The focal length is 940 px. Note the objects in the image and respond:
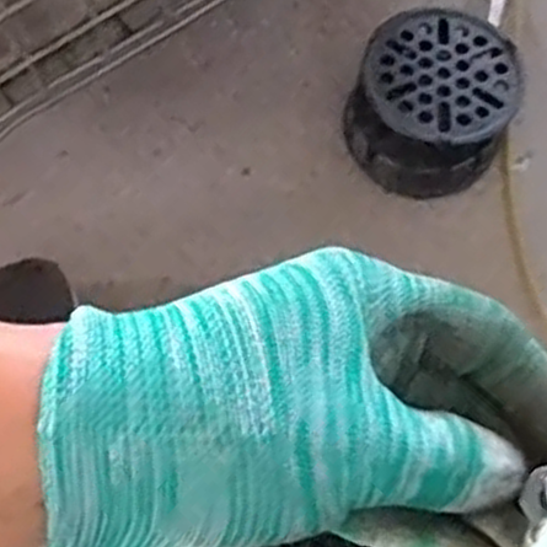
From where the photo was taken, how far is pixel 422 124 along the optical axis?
0.76 m

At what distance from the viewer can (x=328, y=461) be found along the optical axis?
22.0cm

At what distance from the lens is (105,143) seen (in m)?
0.81

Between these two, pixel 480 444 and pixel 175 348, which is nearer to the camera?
pixel 175 348

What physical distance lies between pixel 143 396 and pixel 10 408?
2.9 cm

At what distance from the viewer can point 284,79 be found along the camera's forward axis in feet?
2.71

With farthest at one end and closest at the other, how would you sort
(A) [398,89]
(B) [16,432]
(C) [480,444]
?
1. (A) [398,89]
2. (C) [480,444]
3. (B) [16,432]

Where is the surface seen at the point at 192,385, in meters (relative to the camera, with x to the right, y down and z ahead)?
(-0.019, 0.026, 0.218)

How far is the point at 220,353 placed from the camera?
223 millimetres

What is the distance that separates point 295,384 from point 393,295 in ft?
0.15

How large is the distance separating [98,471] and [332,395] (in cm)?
5.7

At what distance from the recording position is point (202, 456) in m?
0.21

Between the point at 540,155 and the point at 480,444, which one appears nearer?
the point at 480,444

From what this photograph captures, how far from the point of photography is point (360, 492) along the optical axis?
0.23 metres

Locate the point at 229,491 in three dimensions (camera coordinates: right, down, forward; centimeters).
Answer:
(-1.0, 5.0, 21.6)

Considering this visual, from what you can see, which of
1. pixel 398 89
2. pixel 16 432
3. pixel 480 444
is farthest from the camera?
pixel 398 89

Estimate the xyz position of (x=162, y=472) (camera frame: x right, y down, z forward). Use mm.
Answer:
(-25, 45, 213)

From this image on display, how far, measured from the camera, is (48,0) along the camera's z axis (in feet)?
1.91

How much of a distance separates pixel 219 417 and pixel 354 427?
34mm

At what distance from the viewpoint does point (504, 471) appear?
25.8cm

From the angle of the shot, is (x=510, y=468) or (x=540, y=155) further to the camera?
(x=540, y=155)

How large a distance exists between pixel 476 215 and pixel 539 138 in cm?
9.6

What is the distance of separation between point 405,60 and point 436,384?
0.55 m
